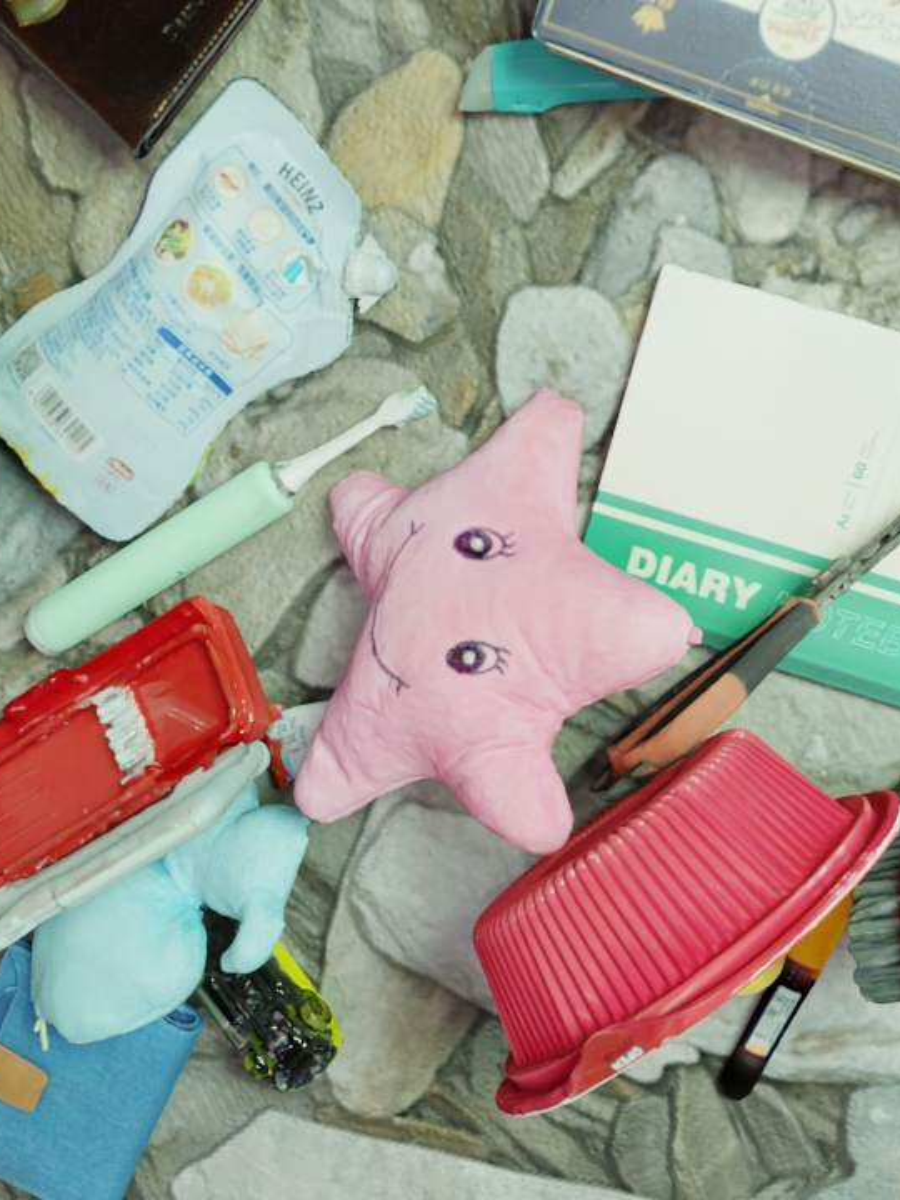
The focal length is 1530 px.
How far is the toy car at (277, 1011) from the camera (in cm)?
73.1
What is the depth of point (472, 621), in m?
0.585
